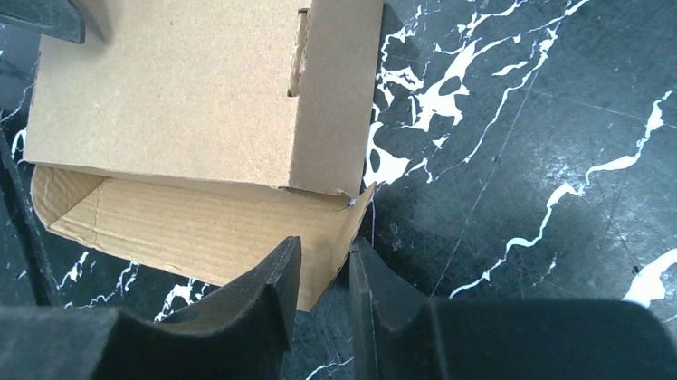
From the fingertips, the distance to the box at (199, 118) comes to 6.7 cm.
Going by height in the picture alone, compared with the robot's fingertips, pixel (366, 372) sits lower.
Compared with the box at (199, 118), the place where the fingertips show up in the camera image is lower.
